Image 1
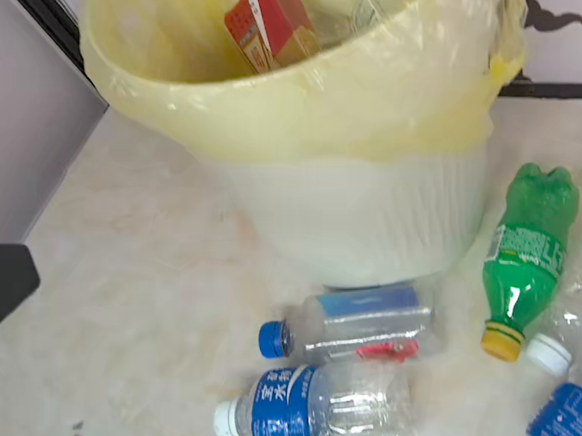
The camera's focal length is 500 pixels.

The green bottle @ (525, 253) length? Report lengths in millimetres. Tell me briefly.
162 millimeters, roughly.
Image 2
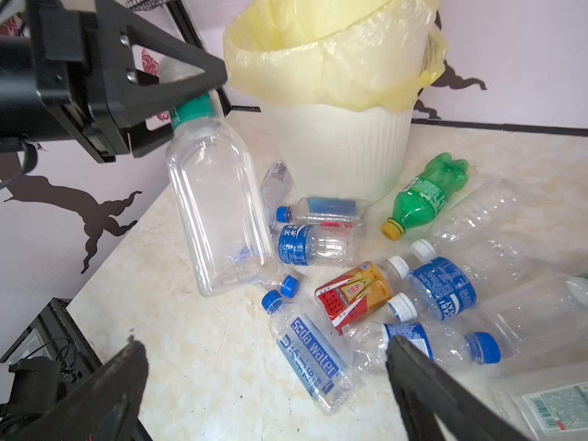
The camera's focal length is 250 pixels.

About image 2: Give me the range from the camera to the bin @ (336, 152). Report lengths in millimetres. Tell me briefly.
Estimated at 361 millimeters.
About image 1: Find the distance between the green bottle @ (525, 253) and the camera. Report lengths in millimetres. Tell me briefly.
The green bottle @ (525, 253) sits about 408 millimeters away.
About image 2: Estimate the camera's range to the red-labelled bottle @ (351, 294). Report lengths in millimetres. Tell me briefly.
Estimated at 333 millimeters.
